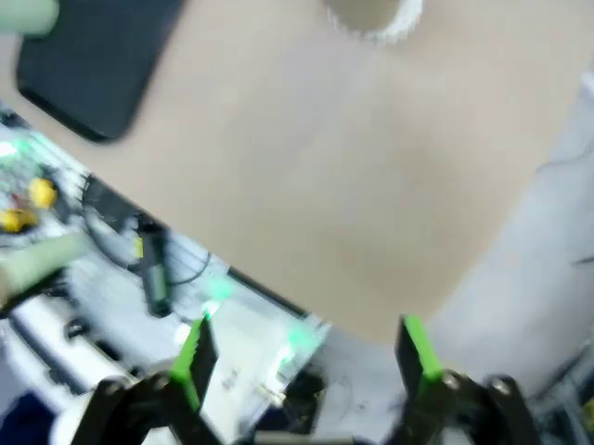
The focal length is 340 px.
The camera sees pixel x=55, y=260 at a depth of 58.2 cm.
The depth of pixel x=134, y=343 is 72.8 cm.
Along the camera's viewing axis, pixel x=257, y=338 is 53.0 cm out.
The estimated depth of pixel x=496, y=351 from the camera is 120.9 cm.
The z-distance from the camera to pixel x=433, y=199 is 32.2 cm.
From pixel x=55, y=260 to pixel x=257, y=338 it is 46.8 cm.
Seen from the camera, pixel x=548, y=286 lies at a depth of 107.0 cm.
